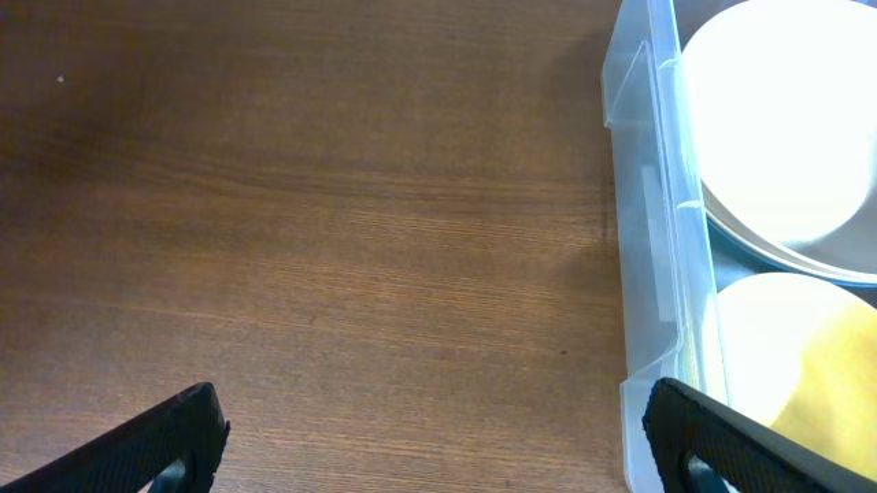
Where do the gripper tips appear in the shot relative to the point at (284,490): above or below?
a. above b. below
a.
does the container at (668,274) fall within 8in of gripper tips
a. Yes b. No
a.
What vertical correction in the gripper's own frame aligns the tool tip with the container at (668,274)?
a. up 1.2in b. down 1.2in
b.
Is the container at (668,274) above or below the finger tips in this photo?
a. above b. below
a.
